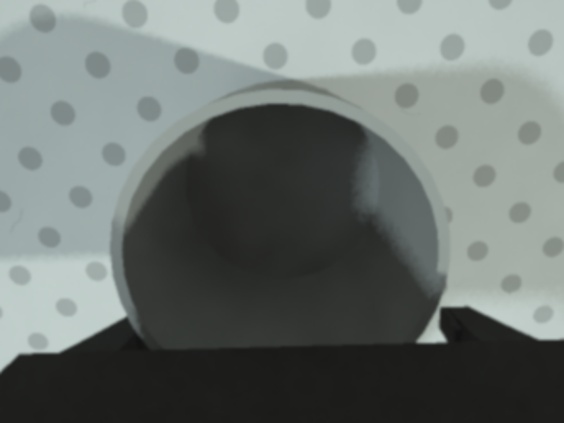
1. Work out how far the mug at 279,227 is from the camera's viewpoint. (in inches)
8.1 in
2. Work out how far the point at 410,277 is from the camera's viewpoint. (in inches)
5.6 in
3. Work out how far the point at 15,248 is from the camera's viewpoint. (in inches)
8.4 in
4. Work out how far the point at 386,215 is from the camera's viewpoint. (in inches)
7.3 in
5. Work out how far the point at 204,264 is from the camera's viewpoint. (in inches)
7.5 in
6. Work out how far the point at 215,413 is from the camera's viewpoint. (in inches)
3.2 in
